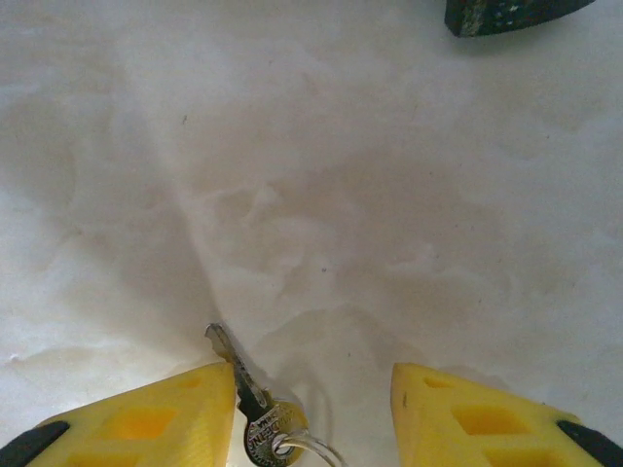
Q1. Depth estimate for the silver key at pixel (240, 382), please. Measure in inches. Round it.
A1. approx. 4 inches

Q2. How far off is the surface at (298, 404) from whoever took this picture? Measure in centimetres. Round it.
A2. approx. 10 centimetres

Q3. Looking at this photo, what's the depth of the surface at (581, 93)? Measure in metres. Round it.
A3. approx. 0.09 metres

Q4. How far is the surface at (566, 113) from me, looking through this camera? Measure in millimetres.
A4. approx. 92 millimetres

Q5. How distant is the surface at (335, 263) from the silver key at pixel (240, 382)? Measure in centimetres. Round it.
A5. approx. 4 centimetres

